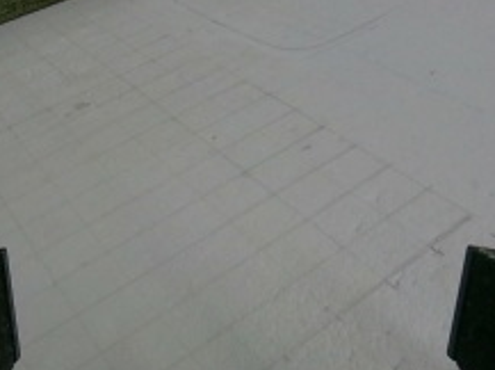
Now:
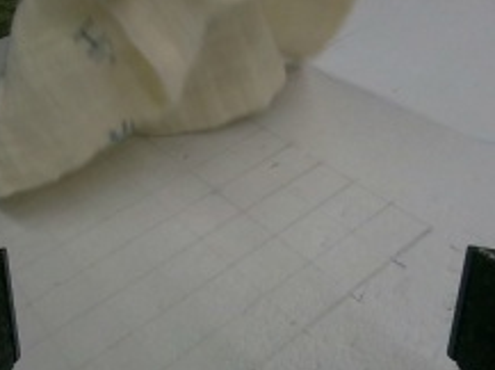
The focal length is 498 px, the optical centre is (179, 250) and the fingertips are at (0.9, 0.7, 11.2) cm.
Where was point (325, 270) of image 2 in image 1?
[359, 256]
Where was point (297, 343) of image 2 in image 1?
[330, 330]
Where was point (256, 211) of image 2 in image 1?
[288, 193]
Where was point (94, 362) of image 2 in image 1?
[122, 343]
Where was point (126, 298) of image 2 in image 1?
[154, 279]
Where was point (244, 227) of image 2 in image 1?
[275, 209]
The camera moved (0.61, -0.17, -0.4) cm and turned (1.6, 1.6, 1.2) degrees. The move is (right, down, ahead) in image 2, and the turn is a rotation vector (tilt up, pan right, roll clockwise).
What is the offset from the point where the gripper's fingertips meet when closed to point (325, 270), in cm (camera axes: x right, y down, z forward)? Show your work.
Same point in image 1: (359, 256)
Lens distortion: small
Without the rotation = (359, 256) rotated by (-1.6, -1.6, -1.2) degrees = (344, 266)
Parallax in x = 344 - 325 = 19 px
Pixels from centre = 344 - 179 = 165 px
Depth = (focal length * move right - pixels from centre * move ahead) / parallax = (498 * 0.61 - 165 * (-0.4)) / 19 = (303.78 - (-66)) / 19 = 369.78 / 19 = 19.5 cm
Right of the camera = (x - centre x) * depth / focal length = (325 - 179) * 19.5 / 498 = 5.7 cm
Down from the camera = (y - centre y) * depth / focal length = (270 - 250) * 19.5 / 498 = 0.8 cm
From the fingertips = (right, down, depth) - fingertips = (5.7, 0.8, 19.5) - (0.9, 0.7, 11.2) = (4.8, 0.1, 8.3) cm
Between the fingers? no
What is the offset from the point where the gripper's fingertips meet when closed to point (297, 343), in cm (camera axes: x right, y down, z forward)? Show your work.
Same point in image 1: (330, 330)
Lens distortion: small
Without the rotation = (330, 330) rotated by (-1.6, -1.6, -1.2) degrees = (317, 341)
Parallax in x = 317 - 297 = 20 px
Pixels from centre = 317 - 179 = 138 px
Depth = (focal length * move right - pixels from centre * move ahead) / parallax = (498 * 0.61 - 138 * (-0.4)) / 20 = (303.78 - (-55.2)) / 20 = 358.98 / 20 = 17.9 cm
Right of the camera = (x - centre x) * depth / focal length = (297 - 179) * 17.9 / 498 = 4.2 cm
Down from the camera = (y - centre y) * depth / focal length = (343 - 250) * 17.9 / 498 = 3.3 cm
From the fingertips = (right, down, depth) - fingertips = (4.2, 3.3, 17.9) - (0.9, 0.7, 11.2) = (3.3, 2.6, 6.7) cm
Between the fingers? no
